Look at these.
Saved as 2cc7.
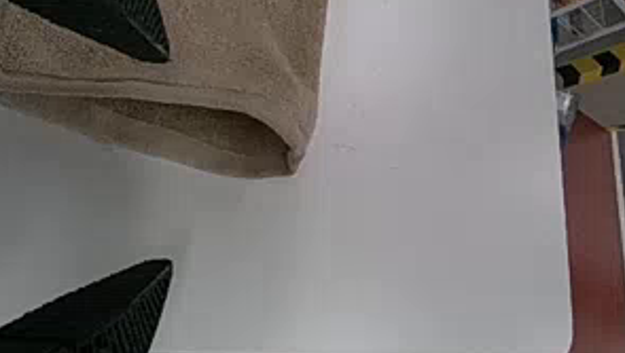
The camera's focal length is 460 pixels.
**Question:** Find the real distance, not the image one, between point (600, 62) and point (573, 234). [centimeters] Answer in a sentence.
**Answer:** Measured in 3D, the distance from point (600, 62) to point (573, 234) is 88.1 cm.

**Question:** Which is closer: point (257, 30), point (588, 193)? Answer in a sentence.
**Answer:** When point (257, 30) and point (588, 193) are compared by distance to the camera, the closer is point (257, 30).

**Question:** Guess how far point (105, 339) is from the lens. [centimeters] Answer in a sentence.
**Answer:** Measured from the camera, point (105, 339) is 15.0 cm away.

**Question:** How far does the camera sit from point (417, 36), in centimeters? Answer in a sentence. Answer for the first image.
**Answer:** From where the picture was taken, point (417, 36) is about 39.0 cm away.

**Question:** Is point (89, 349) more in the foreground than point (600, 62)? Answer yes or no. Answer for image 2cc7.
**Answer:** yes

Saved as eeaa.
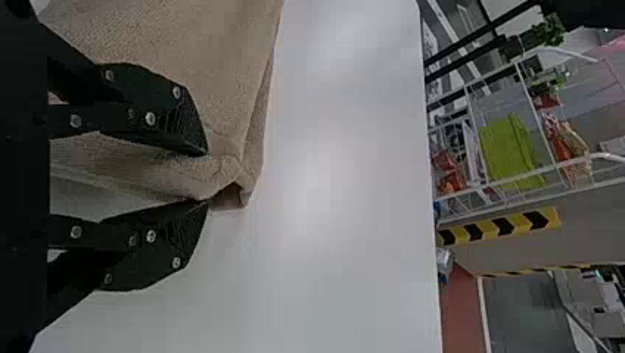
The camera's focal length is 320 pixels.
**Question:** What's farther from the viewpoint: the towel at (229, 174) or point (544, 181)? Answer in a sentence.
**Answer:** In this photo, of the towel at (229, 174) and point (544, 181), the more distant one is point (544, 181).

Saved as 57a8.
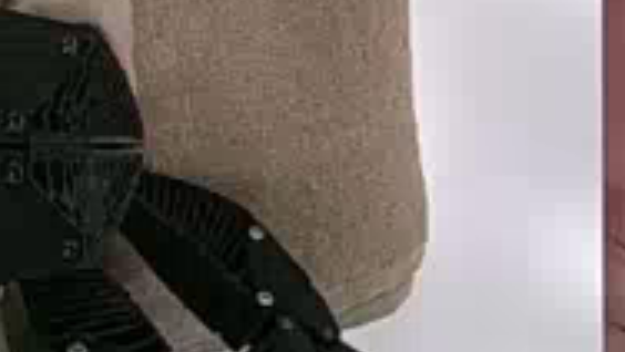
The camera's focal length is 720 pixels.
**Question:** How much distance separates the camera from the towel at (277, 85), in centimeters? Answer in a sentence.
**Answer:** Along the camera's viewing axis, the towel at (277, 85) is 26.7 cm out.

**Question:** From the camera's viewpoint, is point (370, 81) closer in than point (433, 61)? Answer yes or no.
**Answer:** yes

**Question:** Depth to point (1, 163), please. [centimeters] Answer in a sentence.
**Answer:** The distance from the camera to point (1, 163) is 18.6 cm.

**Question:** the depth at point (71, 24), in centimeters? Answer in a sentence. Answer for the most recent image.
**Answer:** Measured from the camera, point (71, 24) is 20.2 cm away.

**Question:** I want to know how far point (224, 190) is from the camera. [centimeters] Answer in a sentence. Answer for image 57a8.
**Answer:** The estimated depth of point (224, 190) from the camera is 27.2 cm.

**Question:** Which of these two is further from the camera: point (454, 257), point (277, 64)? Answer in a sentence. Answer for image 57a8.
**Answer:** Between point (454, 257) and point (277, 64), the greater distance from the camera belongs to point (454, 257).

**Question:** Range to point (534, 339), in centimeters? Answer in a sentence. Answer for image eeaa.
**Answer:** The estimated depth of point (534, 339) from the camera is 356.0 cm.

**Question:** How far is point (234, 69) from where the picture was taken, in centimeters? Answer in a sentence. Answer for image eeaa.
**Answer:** The range from the camera to point (234, 69) is 27.9 cm.

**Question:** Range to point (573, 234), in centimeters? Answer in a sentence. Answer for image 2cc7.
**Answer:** The range from the camera to point (573, 234) is 231.2 cm.

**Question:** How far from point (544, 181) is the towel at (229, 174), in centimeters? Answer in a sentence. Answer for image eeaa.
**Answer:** In the real scene, the towel at (229, 174) and point (544, 181) are separated by 175.8 cm, point to point.

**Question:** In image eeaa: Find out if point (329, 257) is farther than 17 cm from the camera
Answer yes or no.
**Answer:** yes

